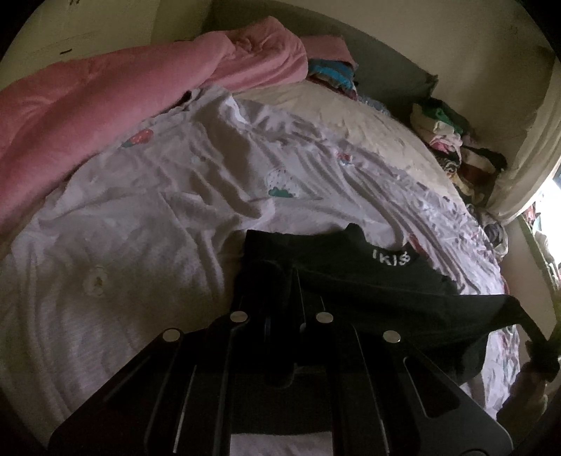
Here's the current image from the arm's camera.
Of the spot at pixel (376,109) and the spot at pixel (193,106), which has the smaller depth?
spot at pixel (193,106)
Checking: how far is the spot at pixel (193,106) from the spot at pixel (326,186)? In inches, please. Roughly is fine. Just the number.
14
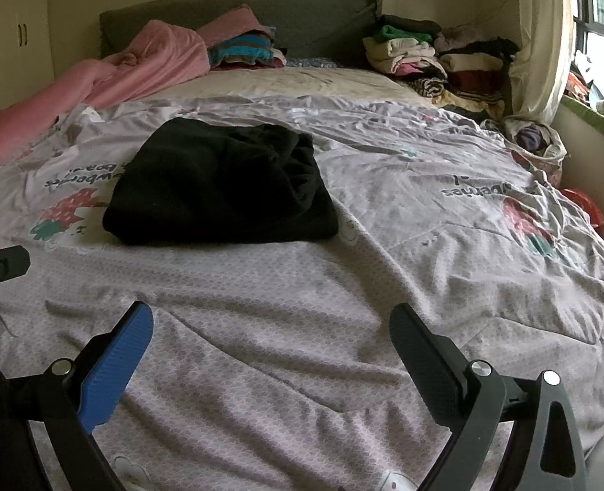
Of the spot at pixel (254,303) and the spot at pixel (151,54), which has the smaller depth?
spot at pixel (254,303)
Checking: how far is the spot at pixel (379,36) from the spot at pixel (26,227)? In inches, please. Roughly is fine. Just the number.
75
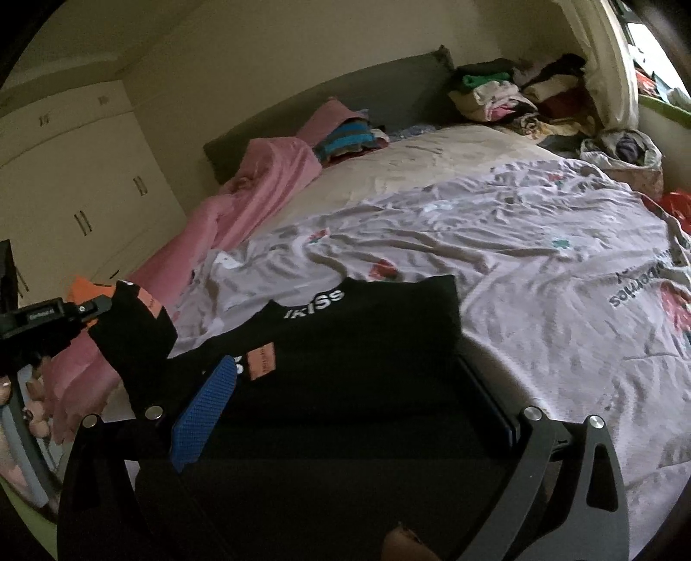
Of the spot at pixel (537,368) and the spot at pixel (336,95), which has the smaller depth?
spot at pixel (537,368)
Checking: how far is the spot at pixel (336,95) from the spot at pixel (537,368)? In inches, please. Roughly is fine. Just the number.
80
